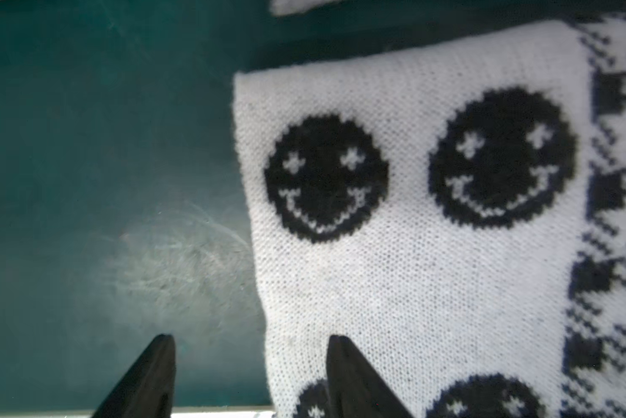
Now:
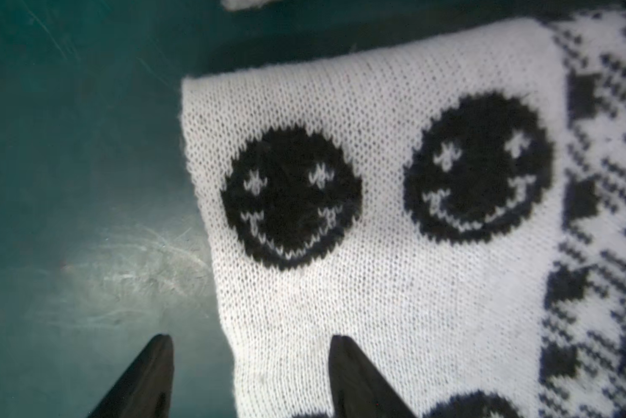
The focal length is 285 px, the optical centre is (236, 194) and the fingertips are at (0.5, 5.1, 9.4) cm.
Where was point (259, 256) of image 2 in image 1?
[293, 228]
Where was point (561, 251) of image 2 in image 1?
[585, 241]
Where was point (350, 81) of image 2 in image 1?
[381, 76]
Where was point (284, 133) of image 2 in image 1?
[321, 120]
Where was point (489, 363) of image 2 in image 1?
[510, 348]
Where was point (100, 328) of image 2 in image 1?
[149, 291]
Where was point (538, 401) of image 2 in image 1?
[560, 391]
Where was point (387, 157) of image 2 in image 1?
[414, 143]
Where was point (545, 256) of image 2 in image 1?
[568, 246]
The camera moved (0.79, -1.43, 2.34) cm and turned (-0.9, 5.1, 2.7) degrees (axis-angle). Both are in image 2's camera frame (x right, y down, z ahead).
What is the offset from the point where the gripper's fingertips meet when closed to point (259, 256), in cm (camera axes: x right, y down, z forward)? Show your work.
Match in image 1: (293, 228)
Lens distortion: small
Corrected for the turn = (293, 228) rotated by (0.9, -5.1, -2.7) degrees = (268, 221)
Shift in y = 221 - 256 = -35 px
Pixels from centre = 221 - 194 = 27 px
Depth = (focal length * move down - pixels from centre * move ahead) / shift = (285 * (-1.43) - 27 * 2.34) / (-35) = (-407.55 - 63.18) / (-35) = -470.73 / (-35) = 13.4 cm
Right of the camera ~ 1.1 cm
Down from the camera ~ 2.7 cm
Offset = (right, down, depth) - fingertips = (1.1, 2.7, 13.4) - (0.5, 5.1, 9.4) = (0.6, -2.4, 4.0) cm
Would closing now pinch that exact spot? no
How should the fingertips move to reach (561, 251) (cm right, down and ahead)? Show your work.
Match in image 1: (585, 241)
Lens distortion: small
Corrected for the turn = (585, 241) rotated by (0.9, -5.1, -2.7) degrees = (529, 218)
Shift in y = 218 - 251 = -33 px
Pixels from centre = 218 - 194 = 24 px
Depth = (focal length * move down - pixels from centre * move ahead) / shift = (285 * (-1.43) - 24 * 2.34) / (-33) = (-407.55 - 56.16) / (-33) = -463.71 / (-33) = 14.1 cm
Right of the camera ~ 16.1 cm
Down from the camera ~ 2.6 cm
Offset = (right, down, depth) - fingertips = (16.1, 2.6, 14.1) - (0.5, 5.1, 9.4) = (15.6, -2.5, 4.7) cm
Would closing now pinch that exact spot? no
